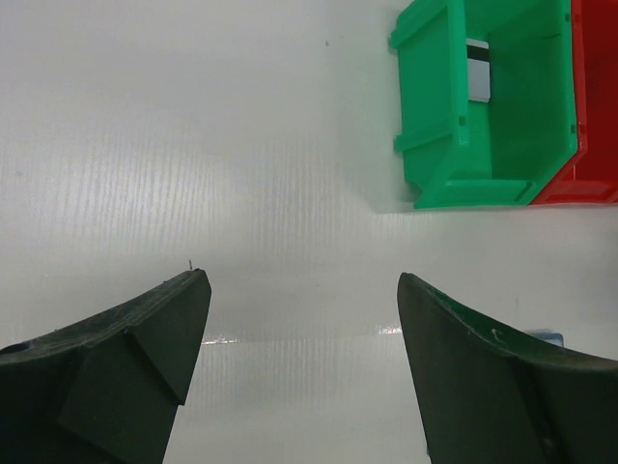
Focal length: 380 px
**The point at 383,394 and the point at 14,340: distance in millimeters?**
The distance is about 266 mm.

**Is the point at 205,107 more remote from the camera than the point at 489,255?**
No.

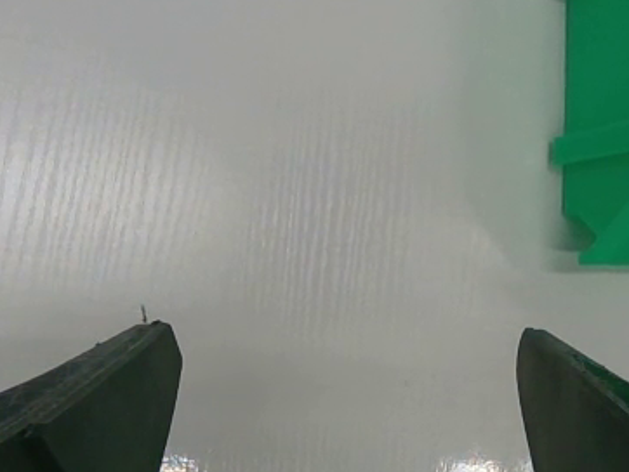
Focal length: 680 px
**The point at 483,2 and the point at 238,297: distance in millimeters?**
The distance is about 183 mm.

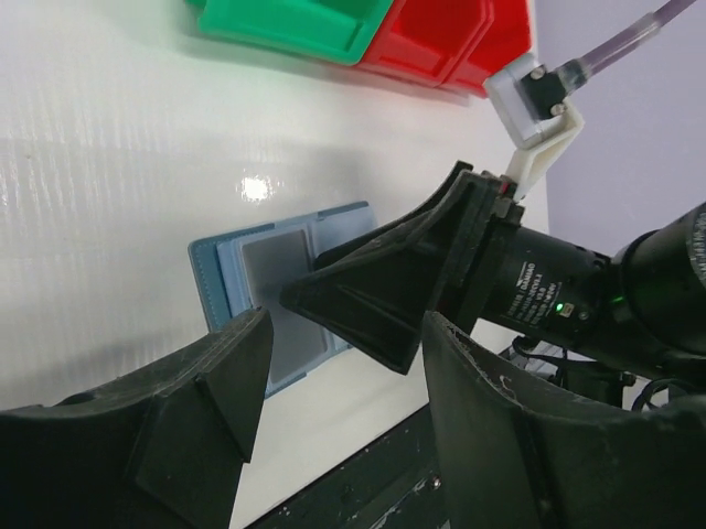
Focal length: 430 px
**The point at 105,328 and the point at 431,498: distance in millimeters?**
The distance is about 348 mm.

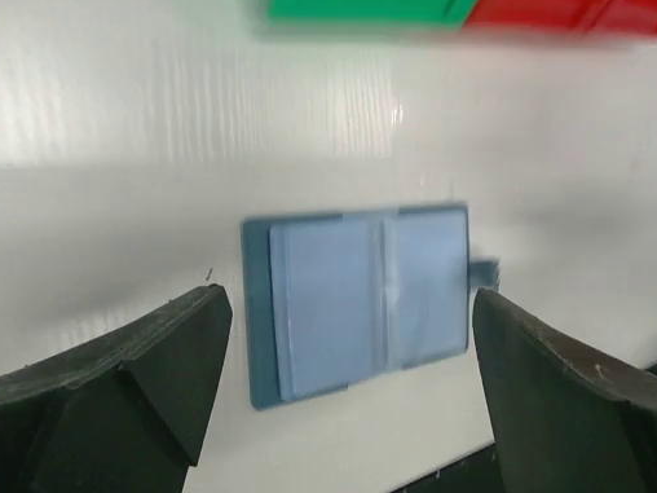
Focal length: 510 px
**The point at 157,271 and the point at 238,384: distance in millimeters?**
The distance is about 74 mm.

